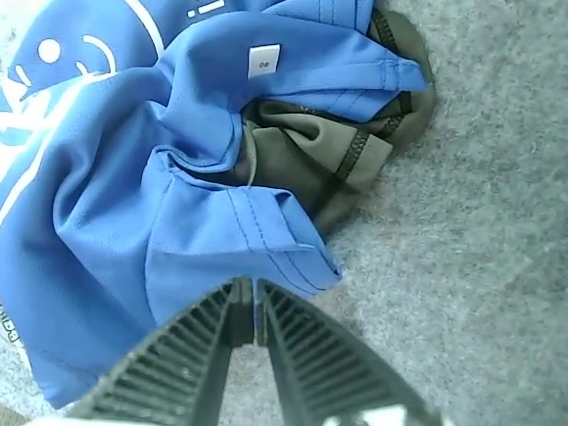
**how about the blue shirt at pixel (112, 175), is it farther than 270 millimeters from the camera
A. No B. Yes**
A. No

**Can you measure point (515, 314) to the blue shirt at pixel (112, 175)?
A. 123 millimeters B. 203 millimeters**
B. 203 millimeters

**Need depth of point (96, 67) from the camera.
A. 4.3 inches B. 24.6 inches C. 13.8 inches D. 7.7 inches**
D. 7.7 inches

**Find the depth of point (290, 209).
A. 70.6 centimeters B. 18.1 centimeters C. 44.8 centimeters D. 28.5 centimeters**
B. 18.1 centimeters

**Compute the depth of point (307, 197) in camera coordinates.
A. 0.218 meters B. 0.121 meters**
A. 0.218 meters

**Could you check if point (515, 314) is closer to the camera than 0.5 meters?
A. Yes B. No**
A. Yes

